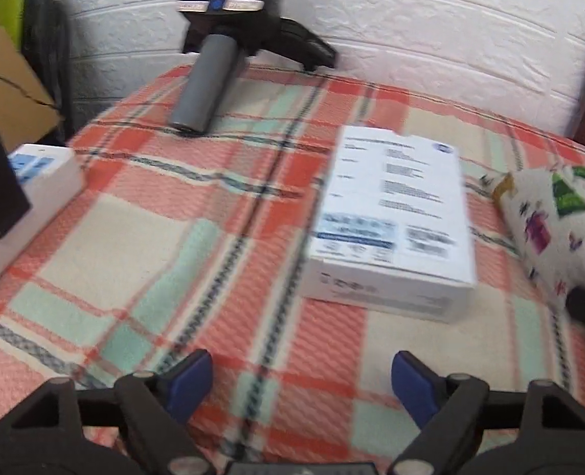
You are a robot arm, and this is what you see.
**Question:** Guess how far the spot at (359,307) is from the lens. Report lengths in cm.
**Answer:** 17.5

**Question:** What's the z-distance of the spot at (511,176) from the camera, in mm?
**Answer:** 215

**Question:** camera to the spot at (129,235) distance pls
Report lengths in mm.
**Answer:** 211

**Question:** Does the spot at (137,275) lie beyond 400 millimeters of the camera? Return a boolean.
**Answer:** false

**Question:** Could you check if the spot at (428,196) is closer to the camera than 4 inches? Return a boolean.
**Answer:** false

